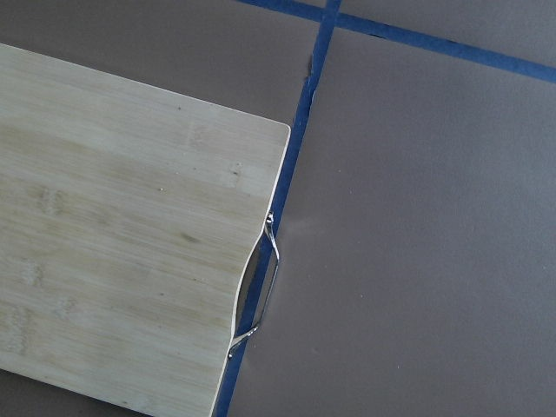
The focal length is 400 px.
Point 356,72 appears at a camera distance of thirty centimetres.
Measured from the camera, the metal handle at 277,259 is thirty-one centimetres away.
Seen from the camera, point 151,135 lies at a depth of thirty centimetres.
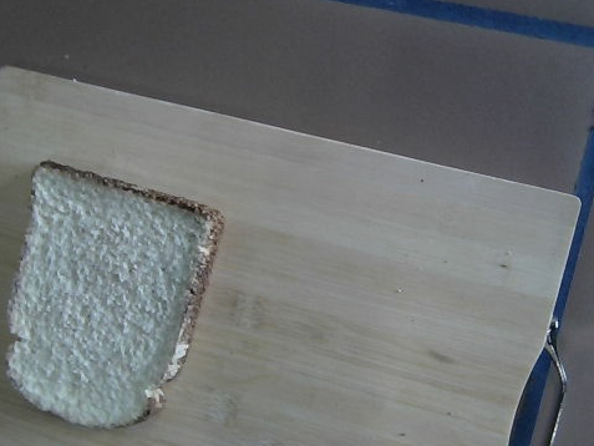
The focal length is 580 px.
Point 334,161 appears at a camera distance of thirty-two centimetres.
Measured from the camera, the metal handle at 564,380 is thirty-one centimetres away.
Seen from the camera, point 66,152 lies at a depth of thirty-five centimetres.
